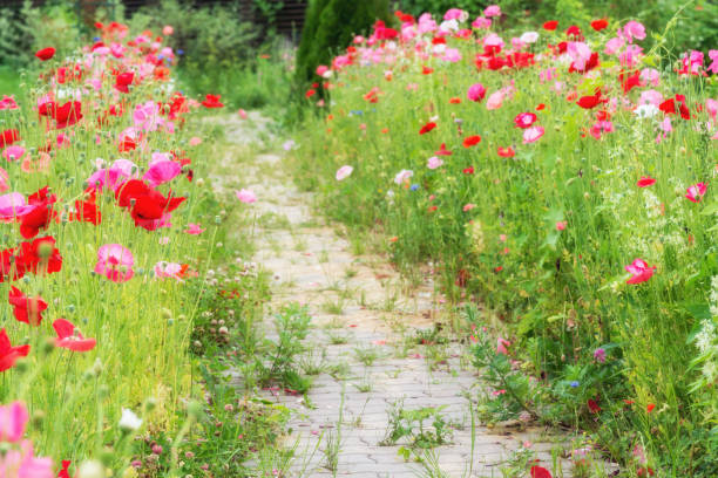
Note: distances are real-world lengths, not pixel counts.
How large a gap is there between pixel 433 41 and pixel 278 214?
2.56m

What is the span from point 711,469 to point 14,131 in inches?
108

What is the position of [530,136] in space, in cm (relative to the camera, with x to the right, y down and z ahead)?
(70, -42, 614)

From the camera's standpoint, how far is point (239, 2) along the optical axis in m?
31.3

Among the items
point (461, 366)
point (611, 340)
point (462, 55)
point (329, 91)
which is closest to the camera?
point (611, 340)

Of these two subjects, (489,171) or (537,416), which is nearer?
(537,416)

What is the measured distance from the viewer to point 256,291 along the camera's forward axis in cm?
812

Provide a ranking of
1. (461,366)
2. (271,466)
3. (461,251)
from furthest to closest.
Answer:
(461,251)
(461,366)
(271,466)

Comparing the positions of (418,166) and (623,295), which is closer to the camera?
(623,295)

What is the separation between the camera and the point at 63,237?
4797 mm

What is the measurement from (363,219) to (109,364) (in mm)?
6838

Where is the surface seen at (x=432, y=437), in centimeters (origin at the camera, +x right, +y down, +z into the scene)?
(26, 70, 532)

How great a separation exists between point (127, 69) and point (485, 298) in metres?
2.66

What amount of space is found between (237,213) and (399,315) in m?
3.68

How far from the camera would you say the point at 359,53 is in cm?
1581

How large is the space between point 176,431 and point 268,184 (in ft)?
31.0

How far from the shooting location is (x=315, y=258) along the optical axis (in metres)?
10.2

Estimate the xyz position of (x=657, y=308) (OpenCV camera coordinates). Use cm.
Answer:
(92, 22, 466)

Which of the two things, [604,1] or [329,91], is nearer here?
[329,91]

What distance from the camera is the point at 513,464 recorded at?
16.1 feet

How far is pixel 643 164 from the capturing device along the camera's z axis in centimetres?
523

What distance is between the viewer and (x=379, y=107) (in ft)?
41.5

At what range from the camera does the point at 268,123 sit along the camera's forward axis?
1975 cm
